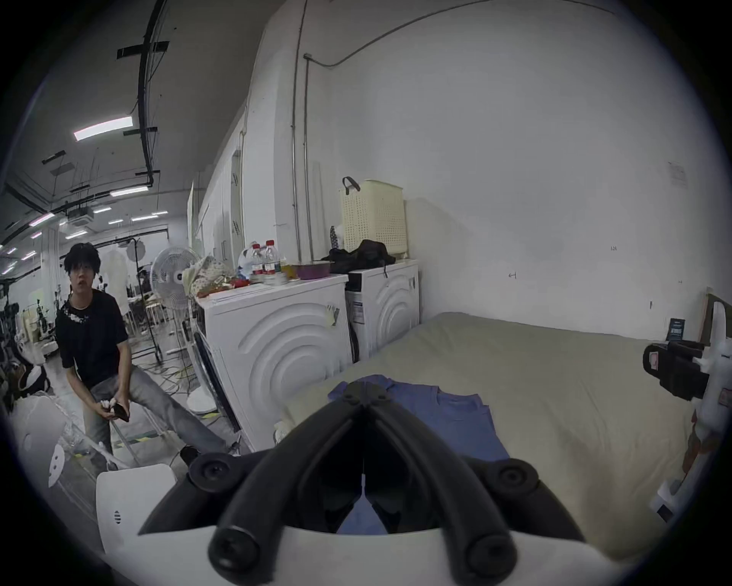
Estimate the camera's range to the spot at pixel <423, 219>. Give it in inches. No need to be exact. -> around 55 inches
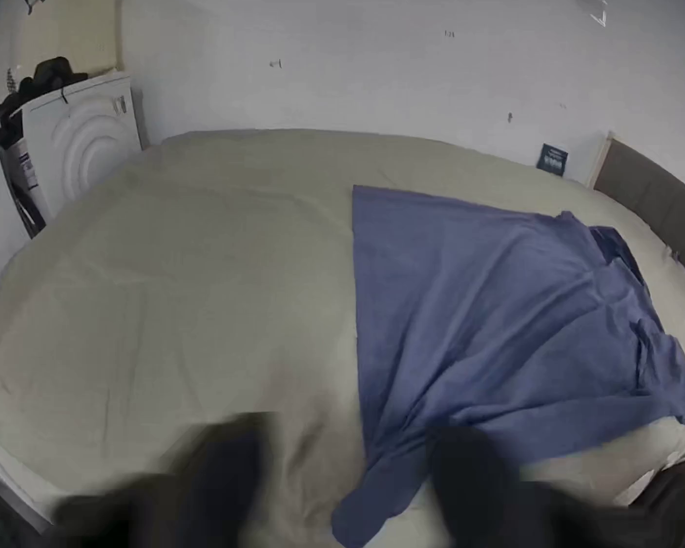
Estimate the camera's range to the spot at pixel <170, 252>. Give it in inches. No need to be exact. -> around 13 inches
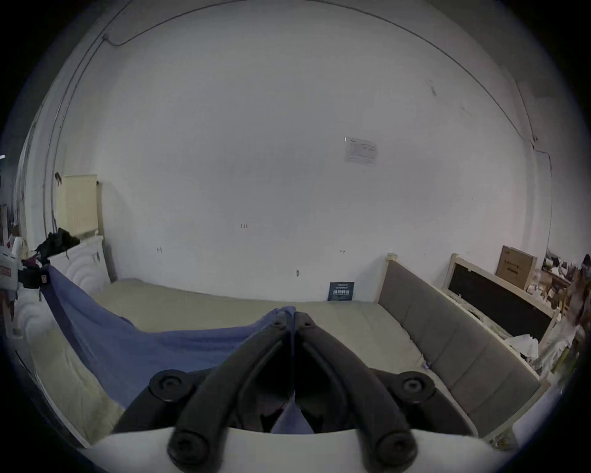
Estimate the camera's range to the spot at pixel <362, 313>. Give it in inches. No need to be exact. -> around 38 inches
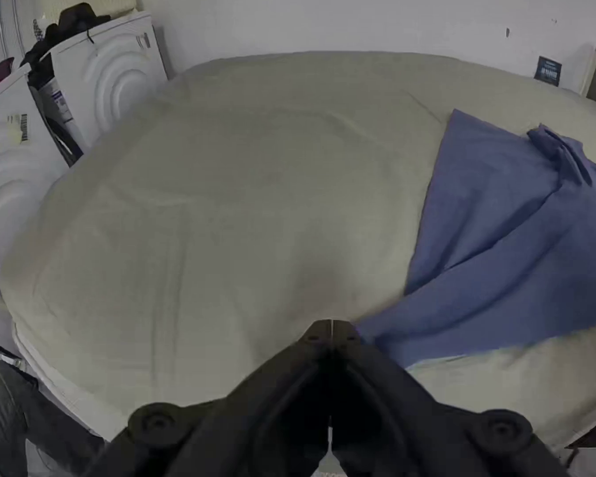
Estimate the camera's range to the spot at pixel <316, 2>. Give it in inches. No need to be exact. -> around 28 inches
